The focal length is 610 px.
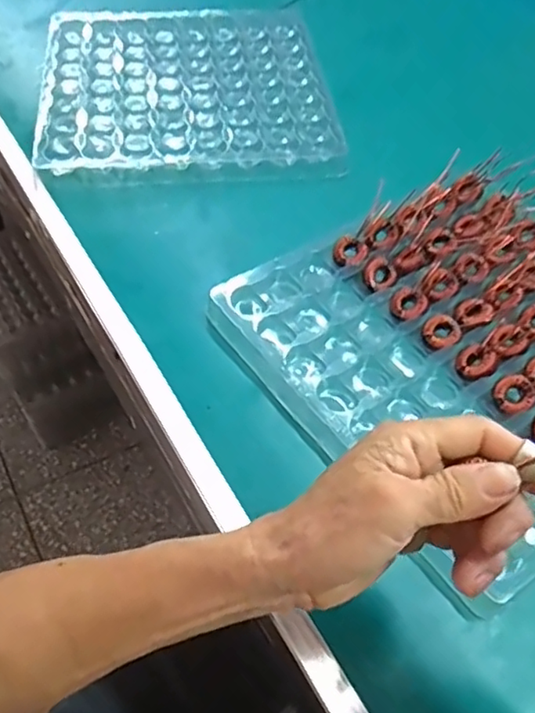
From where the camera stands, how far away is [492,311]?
0.470 meters

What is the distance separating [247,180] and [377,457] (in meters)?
0.375

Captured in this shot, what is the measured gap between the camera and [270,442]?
0.408 meters

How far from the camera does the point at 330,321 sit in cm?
46.2

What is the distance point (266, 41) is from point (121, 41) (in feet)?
0.538

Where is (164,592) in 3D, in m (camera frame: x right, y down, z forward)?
(-0.050, 0.114, 0.282)

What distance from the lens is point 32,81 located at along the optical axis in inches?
25.12

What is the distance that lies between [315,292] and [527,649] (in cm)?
28.2

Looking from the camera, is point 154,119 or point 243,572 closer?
point 243,572

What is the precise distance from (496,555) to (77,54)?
0.660m

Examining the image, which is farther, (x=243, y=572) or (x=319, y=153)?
(x=319, y=153)

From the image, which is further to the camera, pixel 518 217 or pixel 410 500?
pixel 518 217

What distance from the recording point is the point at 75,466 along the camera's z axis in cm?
114.3

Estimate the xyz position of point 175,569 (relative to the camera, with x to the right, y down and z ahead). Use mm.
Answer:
(-44, 103, 281)

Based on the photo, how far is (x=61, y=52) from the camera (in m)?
0.675

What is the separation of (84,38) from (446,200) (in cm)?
44.4

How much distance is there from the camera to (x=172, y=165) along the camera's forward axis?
0.572 metres

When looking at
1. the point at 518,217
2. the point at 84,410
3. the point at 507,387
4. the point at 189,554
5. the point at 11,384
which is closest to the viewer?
the point at 189,554

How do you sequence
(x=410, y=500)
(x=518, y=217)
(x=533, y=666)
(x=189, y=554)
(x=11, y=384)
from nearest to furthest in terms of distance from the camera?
(x=410, y=500) → (x=189, y=554) → (x=533, y=666) → (x=518, y=217) → (x=11, y=384)

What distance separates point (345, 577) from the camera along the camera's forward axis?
265 millimetres

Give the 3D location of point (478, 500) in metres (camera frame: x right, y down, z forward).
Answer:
(0.091, 0.063, 0.264)

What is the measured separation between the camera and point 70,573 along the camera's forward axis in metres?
0.300

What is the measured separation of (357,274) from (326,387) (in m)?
0.111
